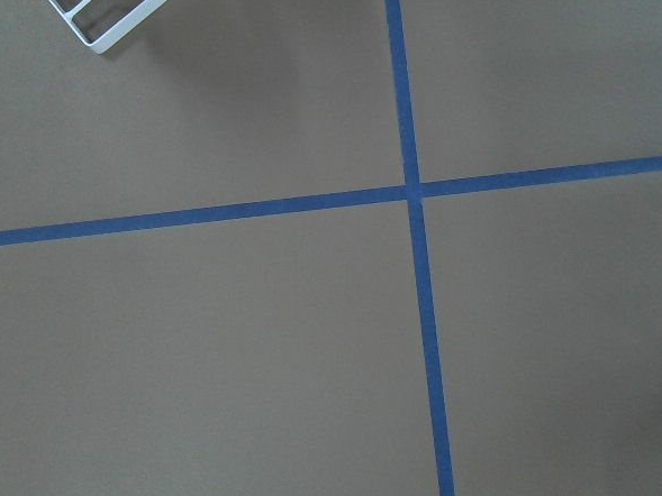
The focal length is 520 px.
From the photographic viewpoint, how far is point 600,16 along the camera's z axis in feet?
1.129

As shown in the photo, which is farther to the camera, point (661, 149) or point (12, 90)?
point (12, 90)

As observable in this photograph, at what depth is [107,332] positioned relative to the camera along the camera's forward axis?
36.3cm

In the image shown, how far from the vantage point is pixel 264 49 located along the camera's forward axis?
0.356 meters

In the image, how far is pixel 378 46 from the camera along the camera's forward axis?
13.87 inches

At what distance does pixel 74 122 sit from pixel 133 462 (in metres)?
0.240

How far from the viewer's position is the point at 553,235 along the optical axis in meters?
0.346

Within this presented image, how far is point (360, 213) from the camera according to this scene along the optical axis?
0.353m

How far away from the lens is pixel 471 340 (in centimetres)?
34.9

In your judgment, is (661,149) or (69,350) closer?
(661,149)

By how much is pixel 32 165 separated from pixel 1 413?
17.6 centimetres

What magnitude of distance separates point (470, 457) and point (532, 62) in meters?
0.268

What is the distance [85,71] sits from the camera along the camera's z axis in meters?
0.363

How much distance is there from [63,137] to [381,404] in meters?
0.287

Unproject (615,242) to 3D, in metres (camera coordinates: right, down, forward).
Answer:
(0.188, -0.003, 0.344)

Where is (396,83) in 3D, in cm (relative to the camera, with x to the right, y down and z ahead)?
(4.4, -11.1, 35.1)

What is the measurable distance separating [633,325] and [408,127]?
7.83 inches

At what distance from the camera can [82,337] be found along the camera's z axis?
0.364 m

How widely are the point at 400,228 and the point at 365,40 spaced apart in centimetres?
12.9

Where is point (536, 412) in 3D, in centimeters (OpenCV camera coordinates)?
(13.7, 11.0, 34.7)
